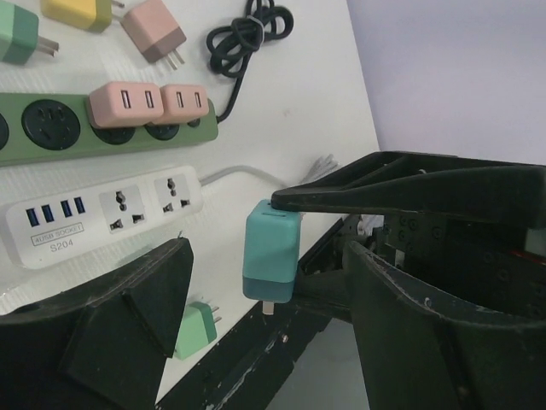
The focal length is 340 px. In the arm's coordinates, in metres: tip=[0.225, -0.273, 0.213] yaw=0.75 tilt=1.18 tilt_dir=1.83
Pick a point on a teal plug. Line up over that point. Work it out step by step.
Teal plug: at (271, 239)
Spot straight below the gripper: (105, 235)
Error right in the image ≈ 0.013 m
Error up in the image ≈ 0.002 m
Image right, in the arm's axes = (cos(yaw), sin(yaw)) = (cos(0.75), sin(0.75)) = (0.732, 0.682)
Image up, in the arm's axes = (-sin(yaw), cos(yaw)) = (-0.682, 0.732)
Move = error right * image right + error up * image up = 0.013 * (0.732, 0.682) + 0.002 * (-0.682, 0.732) = (0.008, 0.010) m
Target = tip + move = (0.225, -0.273) + (0.008, 0.010) = (0.233, -0.263) m
Length of the move = sqrt(0.008^2 + 0.010^2) = 0.013 m
Already lined up (within 0.02 m)? 0.013 < 0.02, so yes
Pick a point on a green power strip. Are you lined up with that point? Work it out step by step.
Green power strip: at (44, 127)
Spot straight below the gripper: (105, 235)
Error right in the image ≈ -0.045 m
Error up in the image ≈ 0.078 m
Image right, in the arm's axes = (cos(yaw), sin(yaw)) = (cos(0.75), sin(0.75)) = (0.732, 0.682)
Image up, in the arm's axes = (-sin(yaw), cos(yaw)) = (-0.682, 0.732)
Move = error right * image right + error up * image up = -0.045 * (0.732, 0.682) + 0.078 * (-0.682, 0.732) = (-0.086, 0.026) m
Target = tip + move = (0.225, -0.273) + (-0.086, 0.026) = (0.139, -0.247) m
Length of the move = sqrt((-0.086)^2 + 0.026^2) = 0.090 m
Lined up (within 0.02 m)? 0.090 >= 0.02, so no
